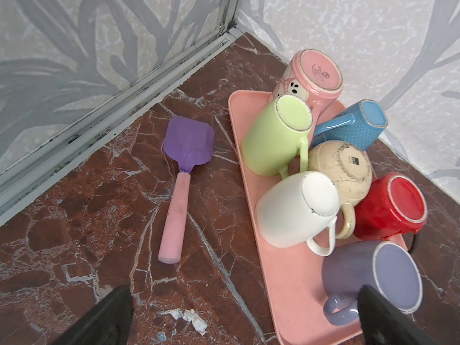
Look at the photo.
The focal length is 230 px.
**Question:** To move the pink ghost mug at (311, 79) toward the middle of the image, do I slide it right or left?
**Answer:** Left.

**Question:** To separate the green mug at (275, 138) from the gripper, is it good advice to move the green mug at (275, 138) toward the camera image's left?
**Answer:** No.

